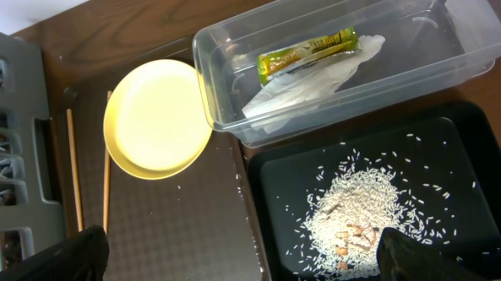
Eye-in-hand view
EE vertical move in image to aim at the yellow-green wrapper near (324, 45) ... Up.
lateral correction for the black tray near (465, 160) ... Right.
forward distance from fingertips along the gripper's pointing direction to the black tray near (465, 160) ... 0.218 m.
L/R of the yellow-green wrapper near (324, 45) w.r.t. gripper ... Right.
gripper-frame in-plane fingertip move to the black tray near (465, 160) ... 0.267 m right, 0.073 m down.
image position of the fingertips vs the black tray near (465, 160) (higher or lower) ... Lower.
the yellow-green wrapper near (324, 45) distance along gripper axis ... 0.312 m.
